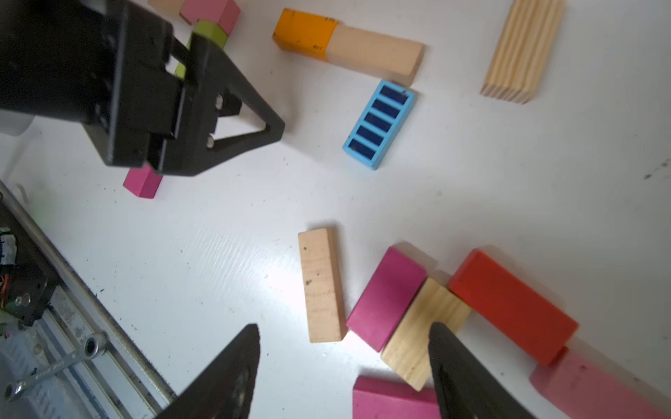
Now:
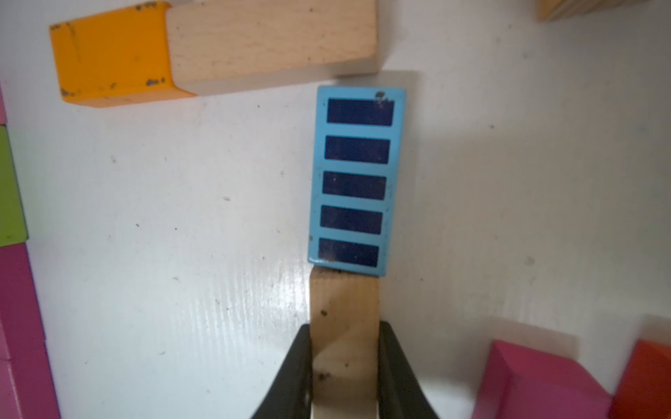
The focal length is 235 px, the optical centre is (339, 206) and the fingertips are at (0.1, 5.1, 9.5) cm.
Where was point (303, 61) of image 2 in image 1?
[381, 65]
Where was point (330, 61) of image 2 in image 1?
[391, 70]
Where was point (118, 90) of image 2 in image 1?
[299, 44]
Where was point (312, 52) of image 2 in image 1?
[386, 64]
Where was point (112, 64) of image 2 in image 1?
[302, 33]
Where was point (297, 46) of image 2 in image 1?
[381, 59]
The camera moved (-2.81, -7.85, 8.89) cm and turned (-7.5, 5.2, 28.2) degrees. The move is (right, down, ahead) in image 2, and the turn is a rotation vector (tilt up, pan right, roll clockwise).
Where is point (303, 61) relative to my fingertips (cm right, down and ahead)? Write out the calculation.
In image 1: (381, 65)
Lens distortion: small, but non-square pixels can throw off triangulation
Estimated depth ~ 8.1 cm
Right of the camera ~ -1.2 cm
Down from the camera ~ -4.6 cm
Offset = (right, down, depth) - fingertips = (-1.2, -4.6, 8.1) - (0.1, 5.1, 9.5) = (-1.3, -9.7, -1.4) cm
Between the fingers? no
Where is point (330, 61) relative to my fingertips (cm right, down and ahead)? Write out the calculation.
In image 1: (391, 70)
Lens distortion: small, but non-square pixels can throw off triangulation
Estimated depth ~ 7.8 cm
Right of the camera ~ -0.3 cm
Down from the camera ~ -4.5 cm
Offset = (right, down, depth) - fingertips = (-0.3, -4.5, 7.8) - (0.1, 5.1, 9.5) = (-0.4, -9.6, -1.7) cm
Between the fingers? no
